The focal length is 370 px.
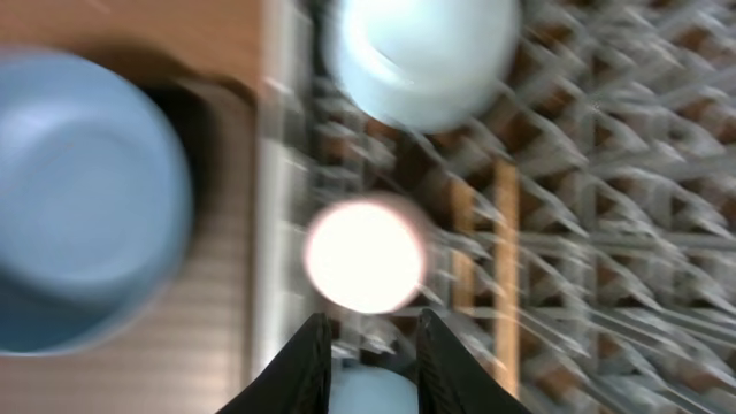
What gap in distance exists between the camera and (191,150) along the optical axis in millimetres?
295

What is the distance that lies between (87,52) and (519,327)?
0.404 metres

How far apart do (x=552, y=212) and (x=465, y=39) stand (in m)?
0.146

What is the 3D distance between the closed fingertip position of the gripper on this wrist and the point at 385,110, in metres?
0.158

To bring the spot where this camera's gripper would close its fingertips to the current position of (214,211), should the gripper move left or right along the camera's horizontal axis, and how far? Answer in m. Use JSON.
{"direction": "left", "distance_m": 0.118}

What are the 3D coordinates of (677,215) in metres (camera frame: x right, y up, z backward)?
(0.228, -0.008, -0.269)

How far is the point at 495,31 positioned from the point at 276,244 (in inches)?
6.42

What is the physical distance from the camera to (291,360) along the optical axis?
6.7 centimetres

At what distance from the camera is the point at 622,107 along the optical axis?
27.5 centimetres

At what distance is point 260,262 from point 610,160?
274 mm

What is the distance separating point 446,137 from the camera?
0.920 ft

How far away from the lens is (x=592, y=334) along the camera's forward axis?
0.270m

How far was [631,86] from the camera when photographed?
0.275 m

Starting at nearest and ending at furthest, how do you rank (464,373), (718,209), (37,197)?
(464,373) < (718,209) < (37,197)

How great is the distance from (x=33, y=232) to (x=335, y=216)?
265 mm

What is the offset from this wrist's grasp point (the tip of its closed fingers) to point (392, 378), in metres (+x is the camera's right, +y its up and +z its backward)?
(0.019, -0.081, -0.154)

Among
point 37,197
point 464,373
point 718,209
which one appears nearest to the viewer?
point 464,373

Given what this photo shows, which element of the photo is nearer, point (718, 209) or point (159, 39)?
point (718, 209)

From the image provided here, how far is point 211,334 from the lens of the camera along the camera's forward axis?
0.945ft

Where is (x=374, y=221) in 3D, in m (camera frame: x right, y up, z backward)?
(0.005, -0.008, -0.187)

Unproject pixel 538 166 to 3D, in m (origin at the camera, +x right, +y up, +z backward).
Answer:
(0.130, 0.029, -0.277)

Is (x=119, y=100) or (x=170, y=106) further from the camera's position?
(x=170, y=106)

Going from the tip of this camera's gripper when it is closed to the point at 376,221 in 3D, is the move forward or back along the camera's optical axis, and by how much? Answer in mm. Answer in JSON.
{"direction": "forward", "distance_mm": 92}

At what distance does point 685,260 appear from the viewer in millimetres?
268

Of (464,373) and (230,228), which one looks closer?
(464,373)

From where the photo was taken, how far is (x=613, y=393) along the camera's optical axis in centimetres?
26.6

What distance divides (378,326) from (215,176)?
0.562ft
